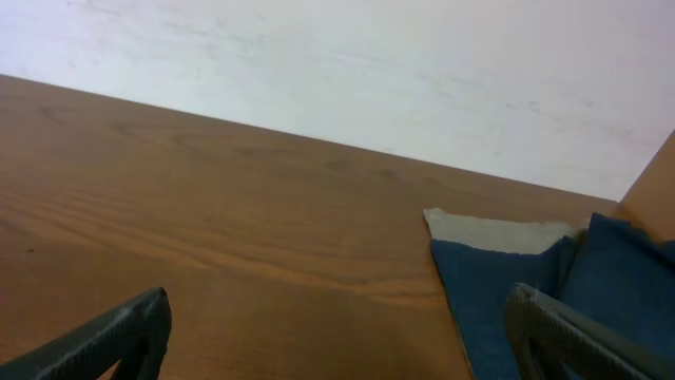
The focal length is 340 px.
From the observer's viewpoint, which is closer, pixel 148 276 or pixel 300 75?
pixel 148 276

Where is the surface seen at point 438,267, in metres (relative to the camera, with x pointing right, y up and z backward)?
(0.115, -0.087, -0.378)

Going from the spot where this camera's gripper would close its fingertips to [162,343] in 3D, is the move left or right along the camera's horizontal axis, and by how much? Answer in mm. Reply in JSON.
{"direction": "left", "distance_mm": 46}

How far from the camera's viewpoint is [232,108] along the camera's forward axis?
1.969 feet

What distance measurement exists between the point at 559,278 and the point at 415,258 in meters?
0.15

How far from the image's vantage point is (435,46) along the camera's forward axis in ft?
1.74

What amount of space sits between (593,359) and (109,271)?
0.34 m

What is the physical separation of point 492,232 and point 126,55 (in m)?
0.63

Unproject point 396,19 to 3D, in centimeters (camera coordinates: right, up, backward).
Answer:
(9.3, 25.6, -51.6)

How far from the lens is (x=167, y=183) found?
418mm

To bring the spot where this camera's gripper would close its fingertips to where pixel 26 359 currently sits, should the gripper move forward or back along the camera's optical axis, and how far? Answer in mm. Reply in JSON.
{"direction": "back", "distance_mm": 36}

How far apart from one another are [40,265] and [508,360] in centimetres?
40.1

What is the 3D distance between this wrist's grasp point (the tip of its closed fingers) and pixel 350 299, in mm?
235

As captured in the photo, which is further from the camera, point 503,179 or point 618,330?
point 503,179

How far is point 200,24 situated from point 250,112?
0.15 metres

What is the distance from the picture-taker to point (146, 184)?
40.7 centimetres

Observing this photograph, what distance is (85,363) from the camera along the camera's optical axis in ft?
0.21

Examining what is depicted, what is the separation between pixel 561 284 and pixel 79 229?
47.7 cm

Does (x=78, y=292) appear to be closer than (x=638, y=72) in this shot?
Yes

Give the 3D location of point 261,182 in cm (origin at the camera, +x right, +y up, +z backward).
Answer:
(-9.9, 0.9, -46.2)

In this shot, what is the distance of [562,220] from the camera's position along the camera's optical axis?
0.54 metres

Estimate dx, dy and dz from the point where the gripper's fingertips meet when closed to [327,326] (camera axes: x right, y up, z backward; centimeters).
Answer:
(-0.6, -8.2, -19.4)

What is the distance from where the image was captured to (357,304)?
0.32m

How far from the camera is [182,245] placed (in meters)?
0.34

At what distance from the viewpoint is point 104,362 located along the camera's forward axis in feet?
0.23

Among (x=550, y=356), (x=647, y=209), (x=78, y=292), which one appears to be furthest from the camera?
(x=647, y=209)

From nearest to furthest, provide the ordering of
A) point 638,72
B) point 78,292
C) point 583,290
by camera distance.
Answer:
point 78,292 → point 583,290 → point 638,72
